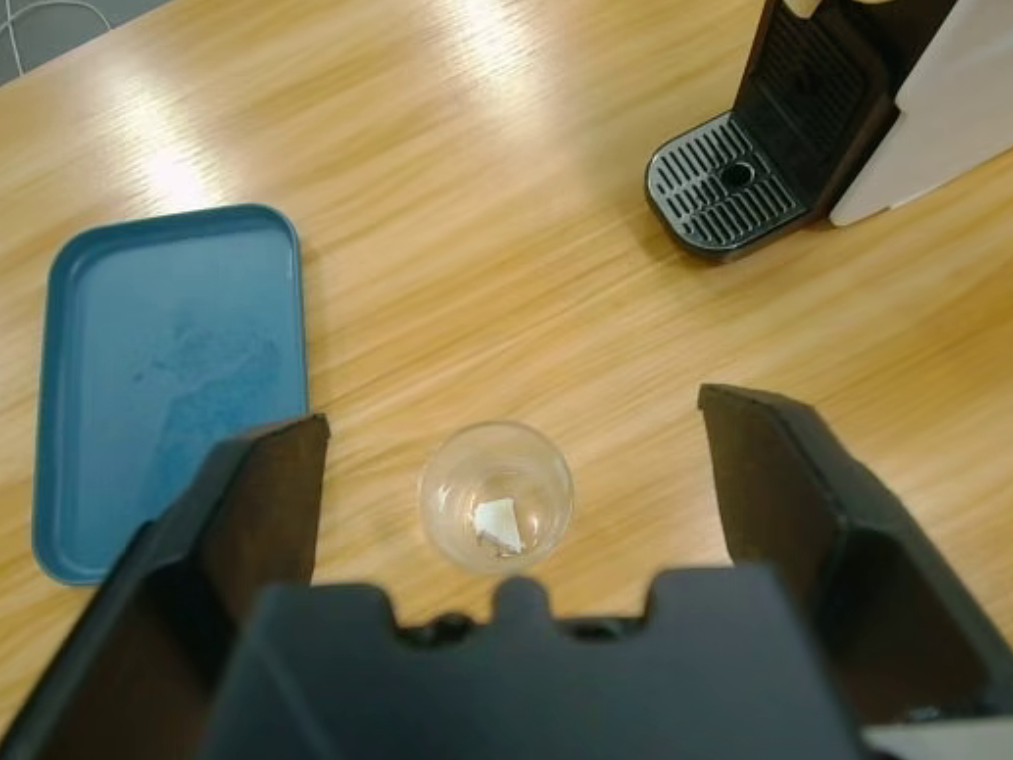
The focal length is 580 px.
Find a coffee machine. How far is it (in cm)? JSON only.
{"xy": [900, 67], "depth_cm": 24.9}
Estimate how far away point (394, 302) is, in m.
0.38
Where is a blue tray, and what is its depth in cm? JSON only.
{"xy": [173, 322], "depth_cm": 38.5}
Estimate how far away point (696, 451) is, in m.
0.34
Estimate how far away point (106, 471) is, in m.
0.37
